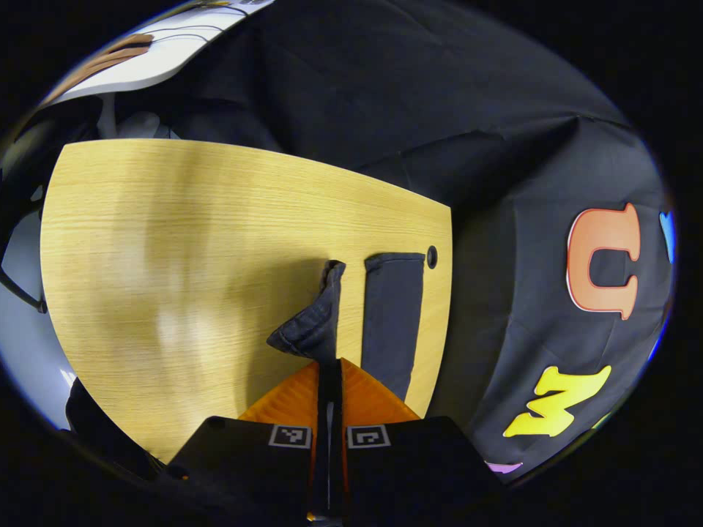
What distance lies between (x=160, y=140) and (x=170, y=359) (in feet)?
0.86

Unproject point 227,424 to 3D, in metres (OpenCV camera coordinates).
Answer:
(-0.044, 0.067, 0.056)

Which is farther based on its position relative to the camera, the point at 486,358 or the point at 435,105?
the point at 486,358

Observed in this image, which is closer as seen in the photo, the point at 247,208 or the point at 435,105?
the point at 247,208

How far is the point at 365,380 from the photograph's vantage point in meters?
0.11

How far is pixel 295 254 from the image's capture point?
10.91 inches

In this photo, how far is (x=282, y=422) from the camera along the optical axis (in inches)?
2.77

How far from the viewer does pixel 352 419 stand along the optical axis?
76mm

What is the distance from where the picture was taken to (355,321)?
0.36 meters

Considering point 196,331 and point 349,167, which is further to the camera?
point 349,167

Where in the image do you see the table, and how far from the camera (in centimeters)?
(175,241), 17.8 centimeters

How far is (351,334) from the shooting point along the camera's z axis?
354 millimetres

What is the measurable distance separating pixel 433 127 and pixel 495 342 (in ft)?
2.37

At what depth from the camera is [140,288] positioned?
15.2 cm

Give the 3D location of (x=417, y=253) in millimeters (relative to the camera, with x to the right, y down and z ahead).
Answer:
(134, -23, 458)

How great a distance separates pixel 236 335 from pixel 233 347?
0.056ft

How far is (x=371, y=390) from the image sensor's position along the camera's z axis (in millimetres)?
101

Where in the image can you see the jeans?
(392, 315)

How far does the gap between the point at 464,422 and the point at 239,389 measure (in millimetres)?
839
